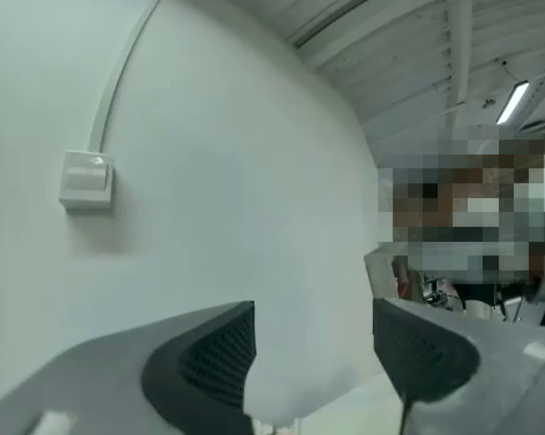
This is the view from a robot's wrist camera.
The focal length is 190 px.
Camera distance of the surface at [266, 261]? 0.490 meters
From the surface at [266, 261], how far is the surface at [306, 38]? 1.516 meters
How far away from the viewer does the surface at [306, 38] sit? 1.015 meters
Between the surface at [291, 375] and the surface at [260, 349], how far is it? 0.136 meters
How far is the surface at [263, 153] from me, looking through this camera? 0.591 meters
